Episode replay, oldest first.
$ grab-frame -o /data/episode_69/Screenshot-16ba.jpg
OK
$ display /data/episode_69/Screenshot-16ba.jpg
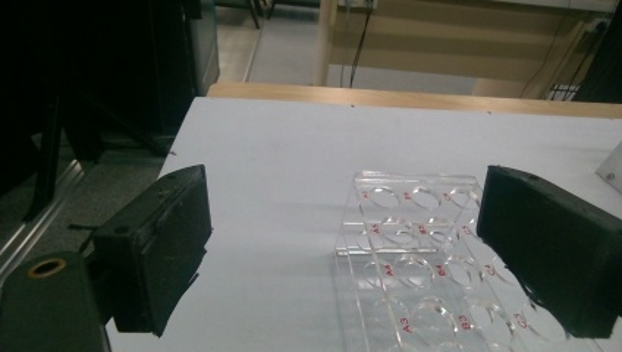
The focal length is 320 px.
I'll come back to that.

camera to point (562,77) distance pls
~1556 millimeters
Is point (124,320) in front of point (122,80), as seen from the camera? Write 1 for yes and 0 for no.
1
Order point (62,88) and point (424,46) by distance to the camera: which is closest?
Point (62,88)
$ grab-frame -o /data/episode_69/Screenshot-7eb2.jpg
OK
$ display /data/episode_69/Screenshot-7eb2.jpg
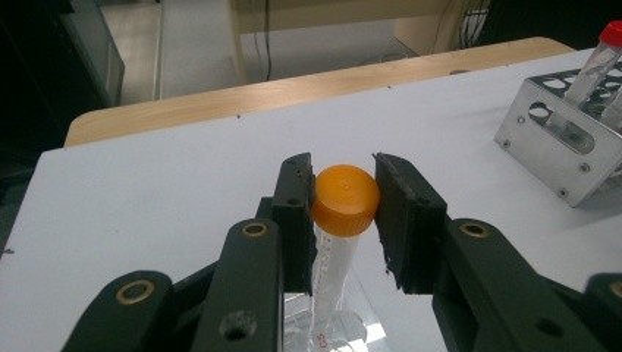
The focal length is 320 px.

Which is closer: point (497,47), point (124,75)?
Point (497,47)
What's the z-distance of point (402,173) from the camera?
~90 millimeters
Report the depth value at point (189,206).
~275 millimeters
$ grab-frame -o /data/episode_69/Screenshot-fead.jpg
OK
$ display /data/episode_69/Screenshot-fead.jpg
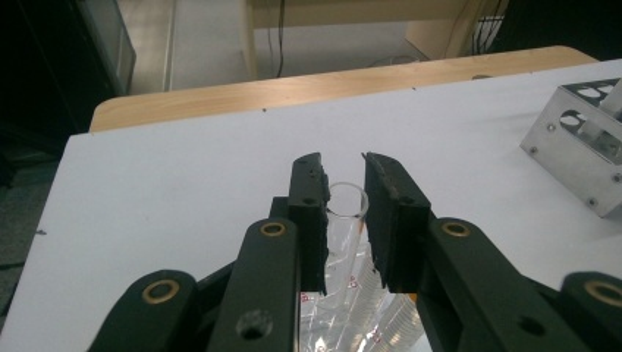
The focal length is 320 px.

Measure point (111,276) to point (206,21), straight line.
~2539 millimeters
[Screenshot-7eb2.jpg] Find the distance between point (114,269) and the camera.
~232 millimeters
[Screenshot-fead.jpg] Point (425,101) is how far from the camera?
~397 millimeters
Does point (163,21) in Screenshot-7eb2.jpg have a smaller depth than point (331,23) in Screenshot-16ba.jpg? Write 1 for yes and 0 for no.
0
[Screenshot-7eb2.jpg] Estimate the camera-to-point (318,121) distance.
~366 millimeters
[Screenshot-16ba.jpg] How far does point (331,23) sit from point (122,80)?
~906 millimeters
